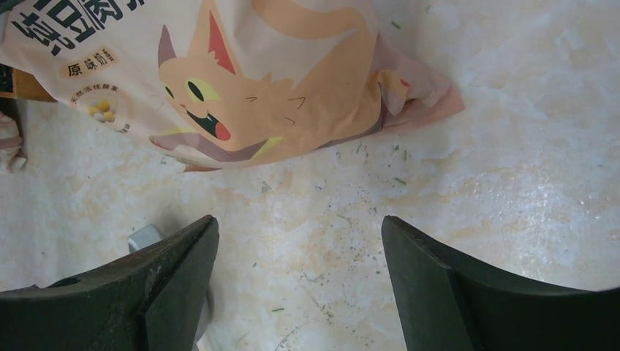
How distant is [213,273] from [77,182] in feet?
0.870

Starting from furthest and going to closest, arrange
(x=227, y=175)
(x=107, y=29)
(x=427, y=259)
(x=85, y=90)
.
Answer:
(x=227, y=175) → (x=85, y=90) → (x=107, y=29) → (x=427, y=259)

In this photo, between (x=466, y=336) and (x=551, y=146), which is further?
(x=551, y=146)

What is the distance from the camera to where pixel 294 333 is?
0.314 m

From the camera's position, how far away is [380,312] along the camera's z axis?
0.899 feet

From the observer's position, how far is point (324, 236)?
0.290 meters

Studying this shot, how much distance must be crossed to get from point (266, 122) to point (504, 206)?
0.590 feet

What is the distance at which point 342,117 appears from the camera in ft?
0.625

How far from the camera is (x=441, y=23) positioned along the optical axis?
0.767 feet

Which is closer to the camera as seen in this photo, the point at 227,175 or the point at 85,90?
the point at 85,90

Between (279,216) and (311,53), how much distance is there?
0.190 meters

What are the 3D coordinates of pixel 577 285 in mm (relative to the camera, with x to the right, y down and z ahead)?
(182, 73, 213)

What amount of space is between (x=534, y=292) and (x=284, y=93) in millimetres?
133

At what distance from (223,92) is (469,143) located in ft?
0.586

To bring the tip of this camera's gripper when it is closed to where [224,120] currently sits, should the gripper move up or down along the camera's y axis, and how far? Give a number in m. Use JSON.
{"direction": "up", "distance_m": 0.053}

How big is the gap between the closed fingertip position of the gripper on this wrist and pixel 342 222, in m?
0.138

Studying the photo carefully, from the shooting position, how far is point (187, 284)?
0.359 ft

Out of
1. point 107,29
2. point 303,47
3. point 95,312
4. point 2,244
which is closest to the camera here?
point 95,312

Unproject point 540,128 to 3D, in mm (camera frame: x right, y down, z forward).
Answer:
(158, -34, 214)

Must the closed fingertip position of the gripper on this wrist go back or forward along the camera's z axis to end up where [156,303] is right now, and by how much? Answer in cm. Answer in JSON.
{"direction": "back", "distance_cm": 6.2}

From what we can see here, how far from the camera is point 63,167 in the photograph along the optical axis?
46.1cm

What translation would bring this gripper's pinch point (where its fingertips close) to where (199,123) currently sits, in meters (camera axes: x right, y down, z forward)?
(-0.065, -0.055, 0.049)

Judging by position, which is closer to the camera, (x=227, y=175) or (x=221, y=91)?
(x=221, y=91)

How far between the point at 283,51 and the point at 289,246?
206mm

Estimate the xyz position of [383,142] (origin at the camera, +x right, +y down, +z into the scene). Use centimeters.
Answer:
(6.0, -2.9, 26.0)

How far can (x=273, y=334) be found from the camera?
32.5 cm

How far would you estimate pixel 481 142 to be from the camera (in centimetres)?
23.0
